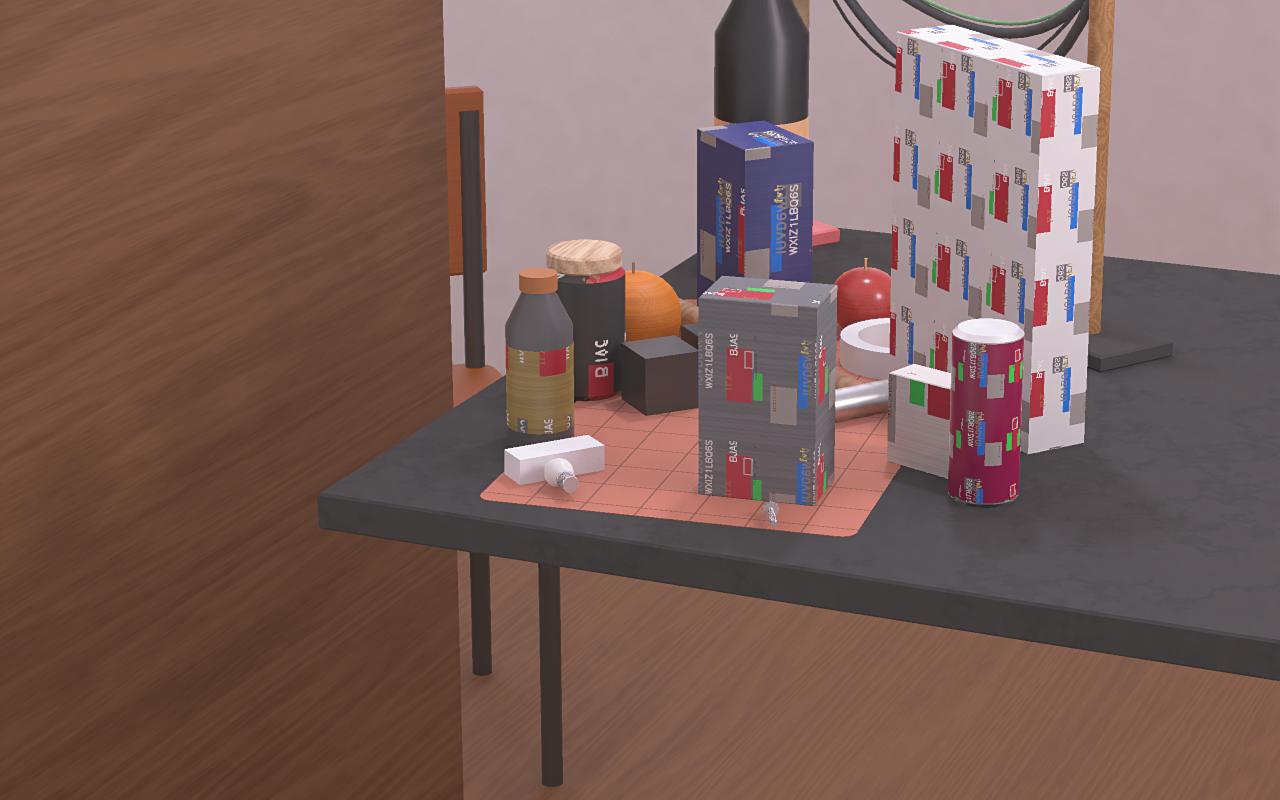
The range from the camera to the block seen at x=539, y=455 is 2.28 m.
The Euclidean distance from the block seen at x=539, y=455 to the bottle seen at x=539, y=363 measures 0.08 m.
Looking through the camera, the bottle seen at x=539, y=363 is about 2.33 m away.
From where the picture was taken, the point at x=119, y=687 is about 2.70 m away.
Between the box seen at x=996, y=212 and the point at x=586, y=605, the nearer to the camera turns out to be the box seen at x=996, y=212.
The point at x=1002, y=304 lies at roughly 2.33 m from the camera.
The actual distance between the point at x=341, y=382 and the box seen at x=996, y=212 is close to 0.91 m.
Between the point at x=711, y=139 and the point at x=584, y=37, the one more in the foreground is the point at x=711, y=139.
